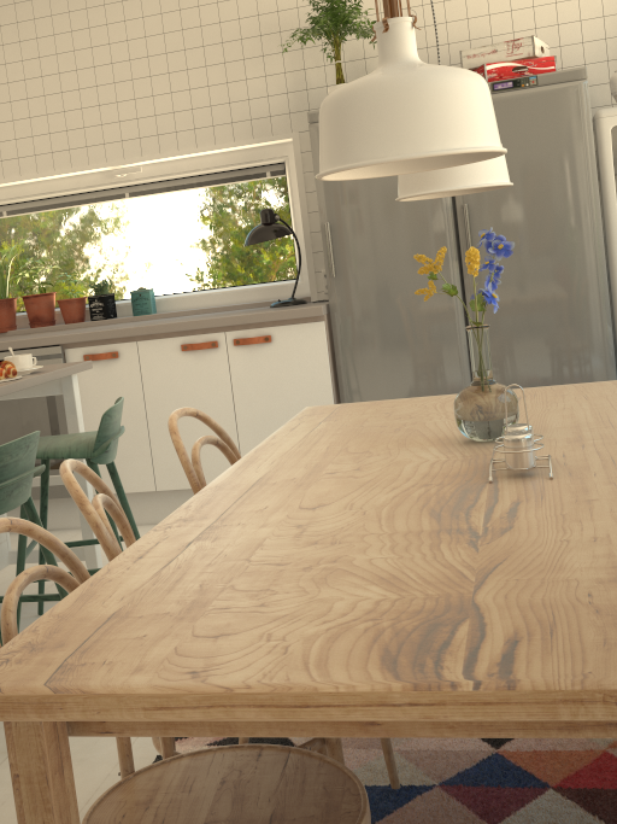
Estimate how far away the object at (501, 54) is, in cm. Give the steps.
Edges: (461, 57), (548, 45)
Real size ~ 37.6 cm
Apparent size = sqrt((548 - 461)**2 + (57 - 45)**2) = 88 px
Focal length ~ 1070 px
Depth = focal length * real size / apparent size = 1070 * 37.6 / 88 = 457.2 cm
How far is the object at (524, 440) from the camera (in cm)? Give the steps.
Edges: (518, 384), (518, 471)
Real size ~ 13.6 cm
Apparent size = 471 - 384 = 87 px
Depth = focal length * real size / apparent size = 1070 * 13.6 / 87 = 167.3 cm
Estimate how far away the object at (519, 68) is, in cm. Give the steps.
Edges: (477, 73), (555, 61)
Real size ~ 34.0 cm
Apparent size = sqrt((555 - 477)**2 + (73 - 61)**2) = 79 px
Depth = focal length * real size / apparent size = 1070 * 34.0 / 79 = 460.5 cm
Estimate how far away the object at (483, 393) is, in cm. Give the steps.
Edges: (483, 230), (487, 441)
Real size ~ 38.7 cm
Apparent size = sqrt((487 - 483)**2 + (441 - 230)**2) = 211 px
Depth = focal length * real size / apparent size = 1070 * 38.7 / 211 = 196.3 cm
